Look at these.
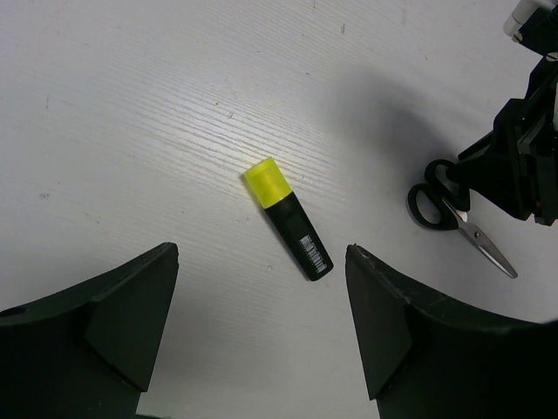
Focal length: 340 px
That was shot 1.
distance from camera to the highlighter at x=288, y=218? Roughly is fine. 27 cm.
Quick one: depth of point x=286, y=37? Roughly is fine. Looks like 28 cm.
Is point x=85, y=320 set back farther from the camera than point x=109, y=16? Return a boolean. false
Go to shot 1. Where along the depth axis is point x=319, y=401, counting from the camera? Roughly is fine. Roughly 29 cm from the viewpoint.
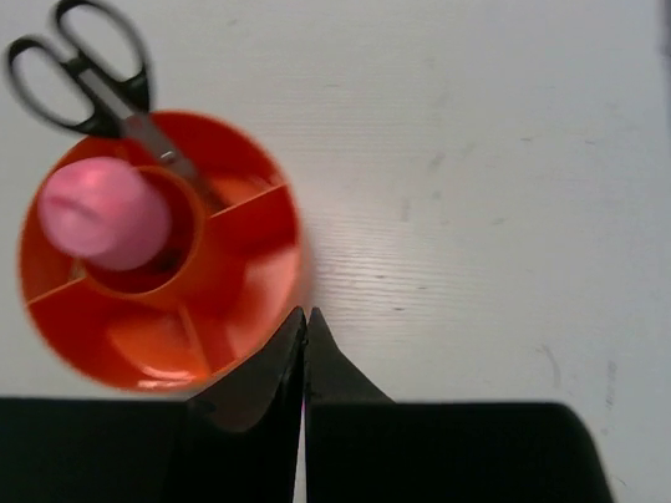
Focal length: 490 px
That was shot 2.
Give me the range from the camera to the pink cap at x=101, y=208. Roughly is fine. Roughly 18 cm from the viewpoint.
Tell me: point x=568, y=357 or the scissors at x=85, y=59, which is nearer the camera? Pretty sure it's the scissors at x=85, y=59.
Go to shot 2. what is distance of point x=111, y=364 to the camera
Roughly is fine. Estimated at 27 cm.
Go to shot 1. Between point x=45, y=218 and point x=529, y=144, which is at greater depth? Point x=45, y=218 is farther.
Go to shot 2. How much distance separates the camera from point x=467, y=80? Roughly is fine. It's about 36 cm away.
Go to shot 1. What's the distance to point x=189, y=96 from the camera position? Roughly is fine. Somewhere near 26 cm.
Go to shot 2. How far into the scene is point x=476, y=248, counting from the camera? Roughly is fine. Close to 33 cm.
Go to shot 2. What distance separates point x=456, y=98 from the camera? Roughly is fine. 36 cm, roughly.
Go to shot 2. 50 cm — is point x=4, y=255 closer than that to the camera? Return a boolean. true
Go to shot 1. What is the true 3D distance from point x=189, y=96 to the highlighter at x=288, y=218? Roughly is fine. It's about 12 cm.
